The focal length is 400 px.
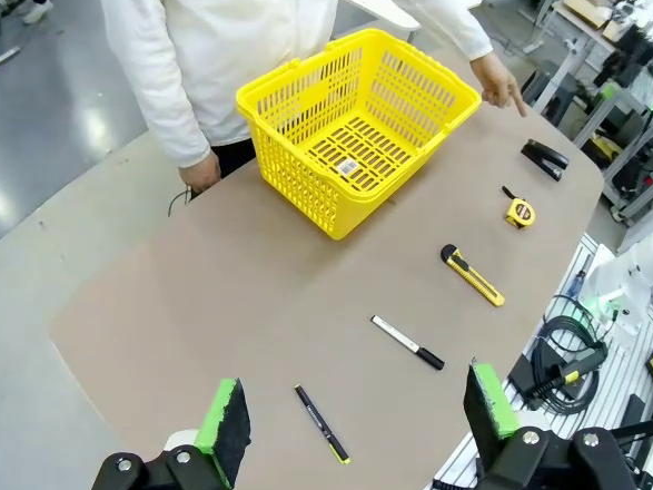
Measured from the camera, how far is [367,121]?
81.4cm

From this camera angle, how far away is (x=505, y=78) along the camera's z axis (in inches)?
27.22

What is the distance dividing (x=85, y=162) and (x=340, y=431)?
69.17 inches

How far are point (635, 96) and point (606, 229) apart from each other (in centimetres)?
86.5

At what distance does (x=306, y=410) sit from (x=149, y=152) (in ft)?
5.204

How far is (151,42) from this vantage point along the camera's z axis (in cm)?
50.1

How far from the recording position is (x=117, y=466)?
0.285 ft

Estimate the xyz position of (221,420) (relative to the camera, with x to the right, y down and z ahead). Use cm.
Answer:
(-3.3, 5.6, 11.7)

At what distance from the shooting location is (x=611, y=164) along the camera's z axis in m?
1.962

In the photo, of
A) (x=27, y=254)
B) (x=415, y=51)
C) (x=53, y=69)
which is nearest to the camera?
(x=415, y=51)

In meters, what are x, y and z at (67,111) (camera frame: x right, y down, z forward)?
(-1.408, -0.736, 1.799)

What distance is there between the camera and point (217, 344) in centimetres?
56.6

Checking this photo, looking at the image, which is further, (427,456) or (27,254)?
(27,254)

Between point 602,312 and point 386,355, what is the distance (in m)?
0.647

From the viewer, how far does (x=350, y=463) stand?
51.4 cm

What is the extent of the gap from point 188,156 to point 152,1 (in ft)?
0.893

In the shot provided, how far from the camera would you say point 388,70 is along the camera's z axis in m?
0.721

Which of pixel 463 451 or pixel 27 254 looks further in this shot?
pixel 27 254

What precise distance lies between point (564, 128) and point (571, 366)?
7.431 feet

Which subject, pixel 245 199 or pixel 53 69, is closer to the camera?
pixel 245 199

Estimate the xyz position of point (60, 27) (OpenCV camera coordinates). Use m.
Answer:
(-1.938, -1.612, 2.182)

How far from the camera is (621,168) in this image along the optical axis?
2.006 m

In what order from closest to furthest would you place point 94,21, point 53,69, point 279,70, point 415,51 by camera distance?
point 279,70 → point 415,51 → point 53,69 → point 94,21
